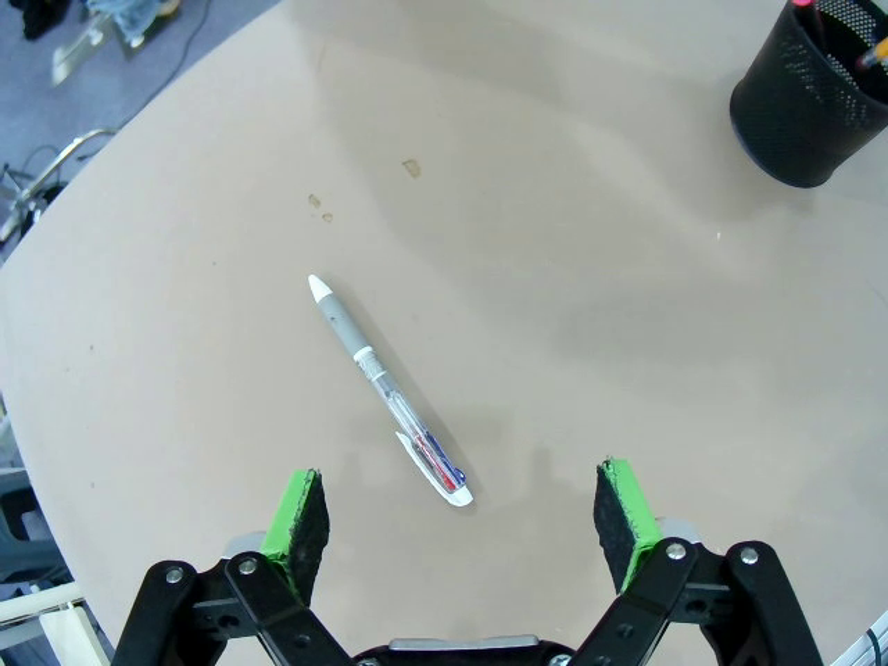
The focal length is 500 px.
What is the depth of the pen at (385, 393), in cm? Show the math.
Physical size ≈ 13.5 cm
Edges: (310, 287), (464, 504)
Size in the image = √((464 − 310)² + (504 − 287)²) = 266 px
Depth = focal length × physical size ÷ size in the image = 500 × 13.5 ÷ 266 = 25.4 cm
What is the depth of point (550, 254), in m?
0.247
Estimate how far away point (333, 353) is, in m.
0.257
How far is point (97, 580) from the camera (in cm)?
26.7
